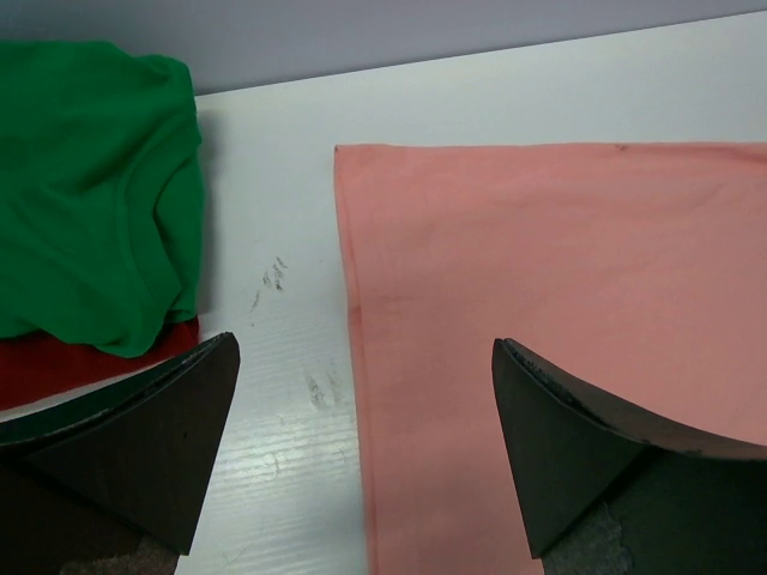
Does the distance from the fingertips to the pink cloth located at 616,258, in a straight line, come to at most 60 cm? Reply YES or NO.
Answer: YES.
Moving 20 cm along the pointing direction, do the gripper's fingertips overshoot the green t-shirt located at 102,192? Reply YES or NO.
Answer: YES.
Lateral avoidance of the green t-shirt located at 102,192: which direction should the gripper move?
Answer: Right.
